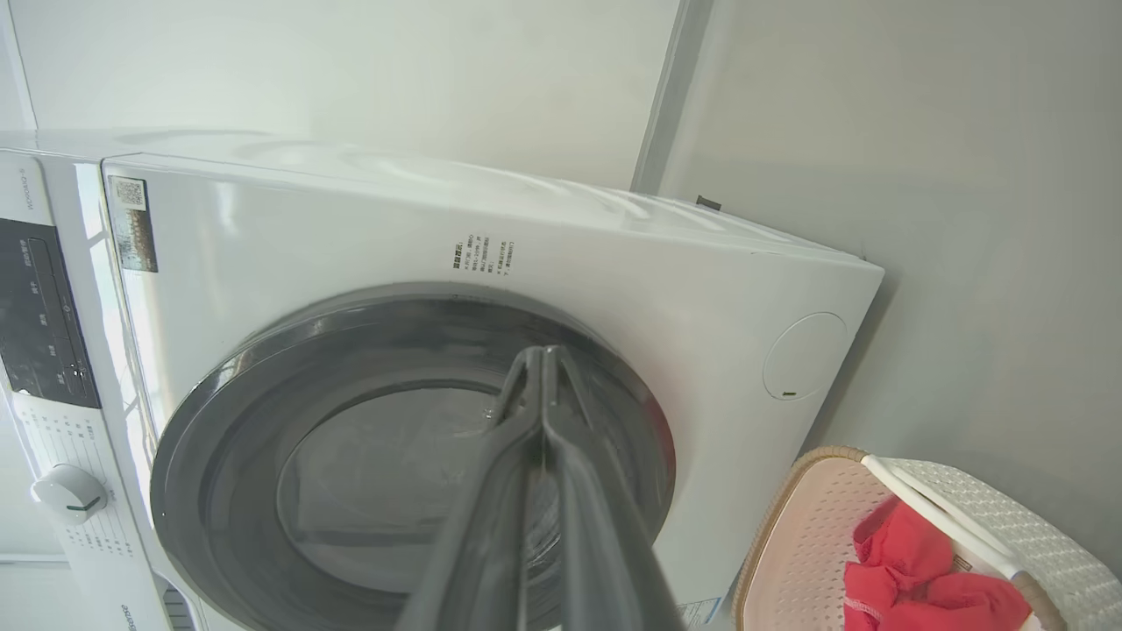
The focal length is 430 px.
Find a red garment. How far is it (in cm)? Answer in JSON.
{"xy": [905, 594], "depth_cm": 37.4}
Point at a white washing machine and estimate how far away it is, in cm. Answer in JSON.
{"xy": [278, 294], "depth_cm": 33.5}
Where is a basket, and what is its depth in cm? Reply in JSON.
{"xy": [1011, 546], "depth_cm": 26.8}
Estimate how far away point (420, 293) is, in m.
0.340
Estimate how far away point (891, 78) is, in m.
0.474
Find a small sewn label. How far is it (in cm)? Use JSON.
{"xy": [485, 252], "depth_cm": 35.7}
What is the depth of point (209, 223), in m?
0.305
